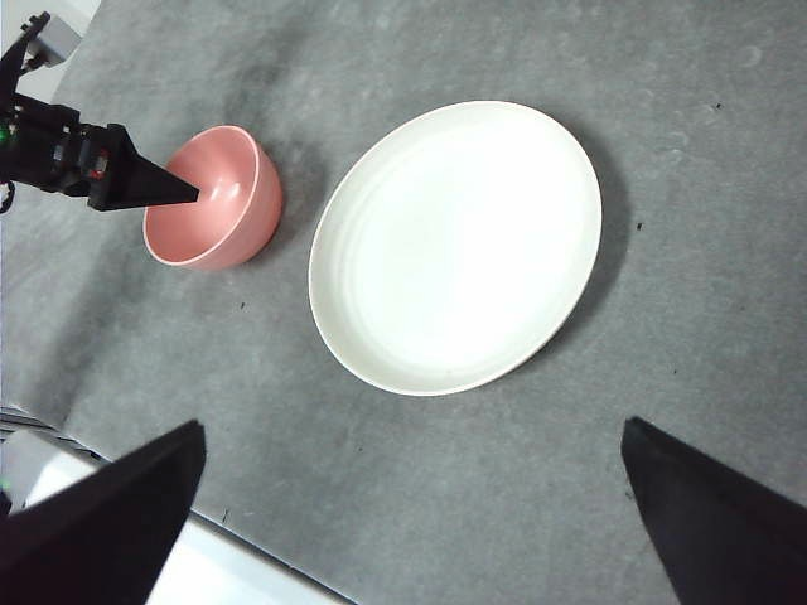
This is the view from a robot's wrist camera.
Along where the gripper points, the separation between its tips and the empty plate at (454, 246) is 25.7 centimetres.
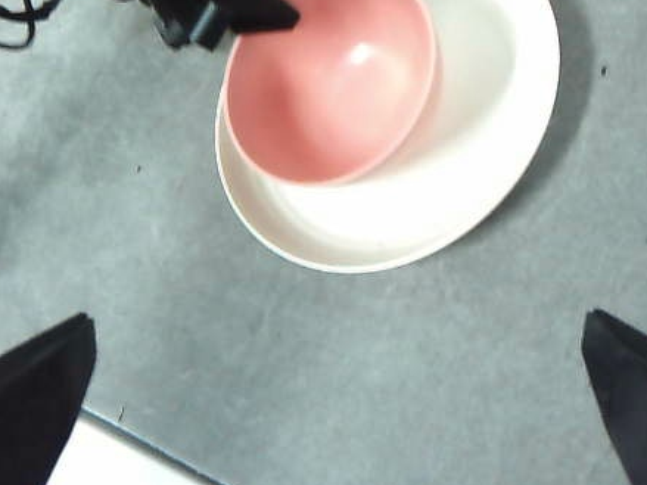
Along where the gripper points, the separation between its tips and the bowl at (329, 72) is 28.2 centimetres.
